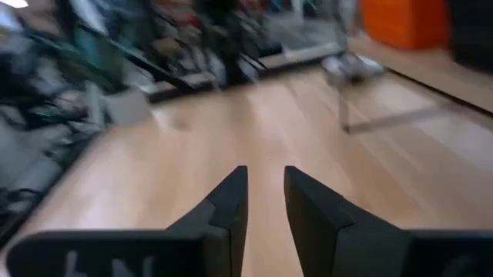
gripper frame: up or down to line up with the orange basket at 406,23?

up

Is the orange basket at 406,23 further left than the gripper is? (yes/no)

no

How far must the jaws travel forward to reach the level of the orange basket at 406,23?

172 mm

